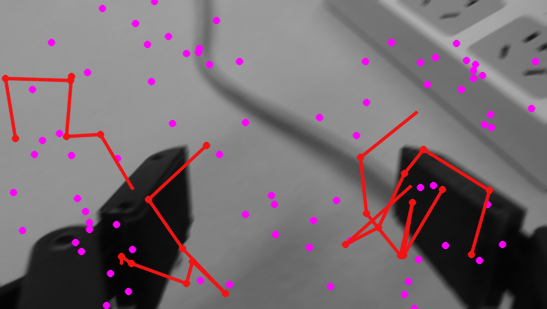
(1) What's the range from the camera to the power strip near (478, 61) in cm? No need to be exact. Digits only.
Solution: 13
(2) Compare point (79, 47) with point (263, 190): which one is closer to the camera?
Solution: point (263, 190)
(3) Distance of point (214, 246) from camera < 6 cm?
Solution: Nope
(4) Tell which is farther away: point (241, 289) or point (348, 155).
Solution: point (348, 155)
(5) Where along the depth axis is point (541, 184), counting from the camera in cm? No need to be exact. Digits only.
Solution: 14
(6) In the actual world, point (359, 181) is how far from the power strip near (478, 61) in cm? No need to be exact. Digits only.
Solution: 7
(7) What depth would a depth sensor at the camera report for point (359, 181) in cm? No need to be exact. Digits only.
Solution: 15
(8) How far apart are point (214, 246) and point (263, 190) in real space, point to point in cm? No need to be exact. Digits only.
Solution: 3
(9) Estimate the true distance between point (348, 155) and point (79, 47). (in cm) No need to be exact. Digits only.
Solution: 19
